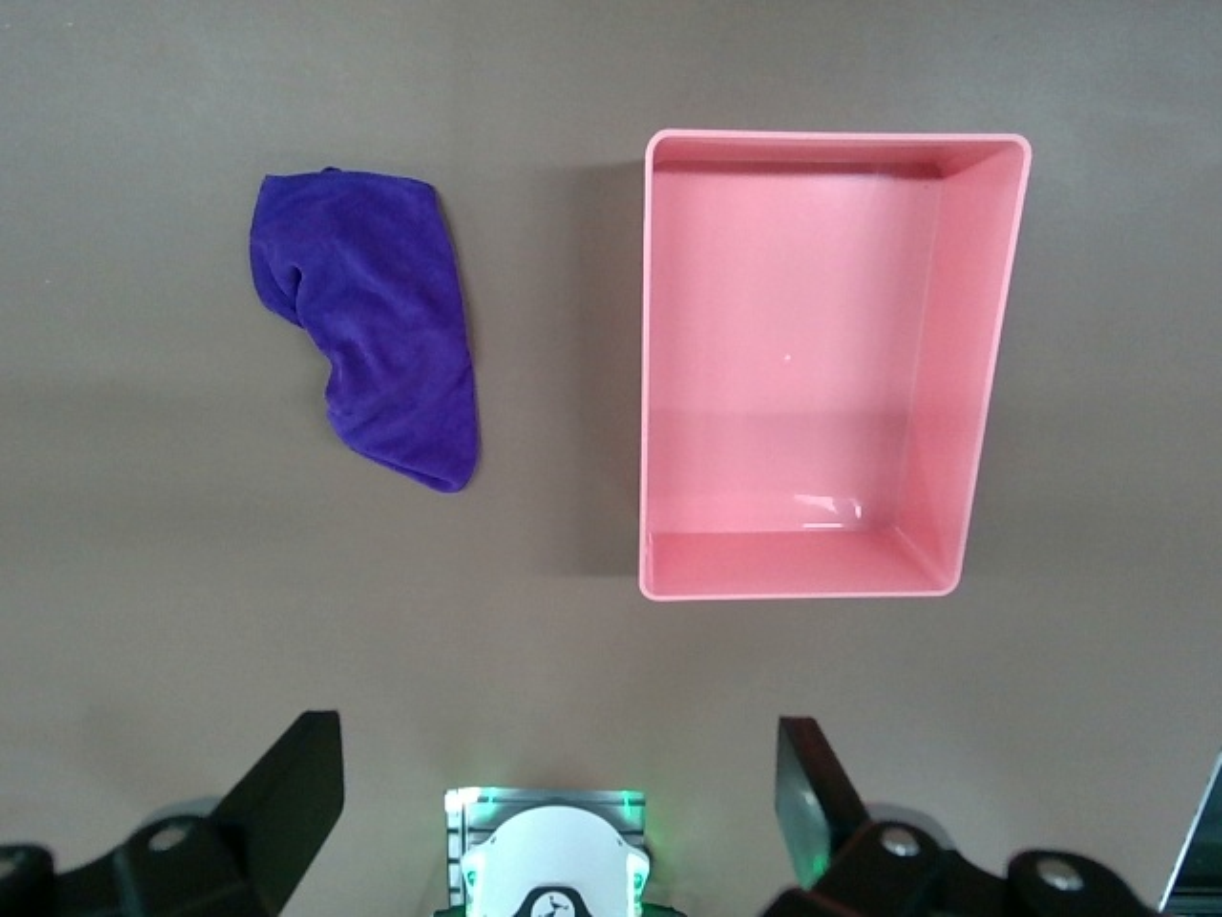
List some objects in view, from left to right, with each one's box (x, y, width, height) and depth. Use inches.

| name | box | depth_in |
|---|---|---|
| purple cloth | [250, 168, 229, 325] | 21.0 |
| pink plastic bin | [640, 130, 391, 470] | 22.8 |

